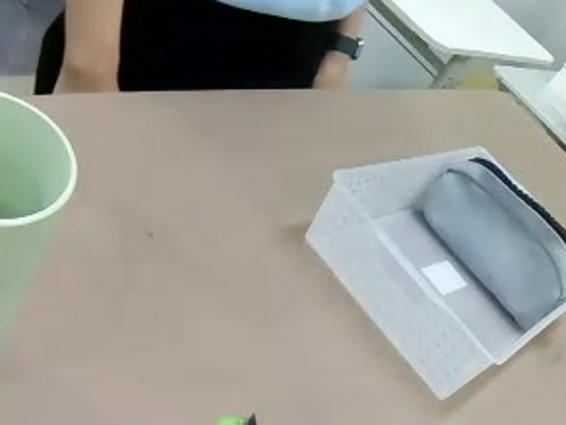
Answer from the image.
the surface at column 94, row 218 distance from viewpoint:
53.0 centimeters.
the surface at column 462, row 305 range from camera:
67.5 centimeters.
depth order the surface at column 231, row 142 vs the surface at column 47, row 99 - farther:
The surface at column 231, row 142.
measured depth of the surface at column 345, row 162:
76.6 centimeters.
3D distance between the surface at column 237, row 206 and the surface at column 94, row 218:
14.1 centimeters.
nearer of the surface at column 237, row 206 and the surface at column 64, row 259:
The surface at column 64, row 259.
